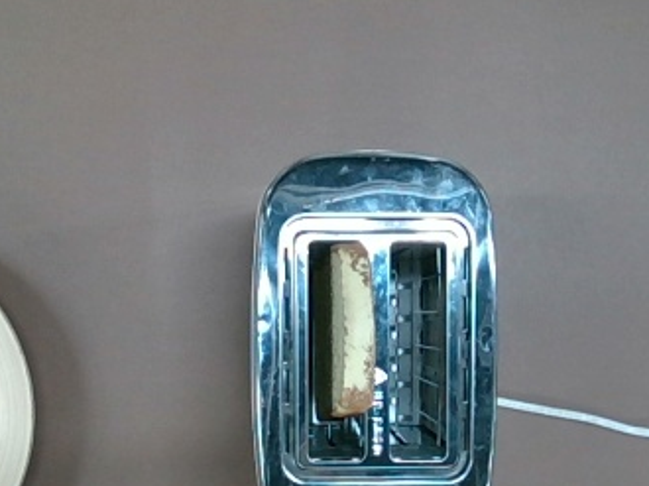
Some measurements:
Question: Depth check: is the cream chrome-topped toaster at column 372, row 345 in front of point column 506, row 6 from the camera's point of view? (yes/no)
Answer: yes

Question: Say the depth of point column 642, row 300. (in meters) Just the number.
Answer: 0.661

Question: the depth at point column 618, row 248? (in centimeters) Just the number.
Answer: 66.5

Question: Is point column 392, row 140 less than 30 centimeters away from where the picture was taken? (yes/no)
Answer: no

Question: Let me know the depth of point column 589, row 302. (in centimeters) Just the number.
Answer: 65.9

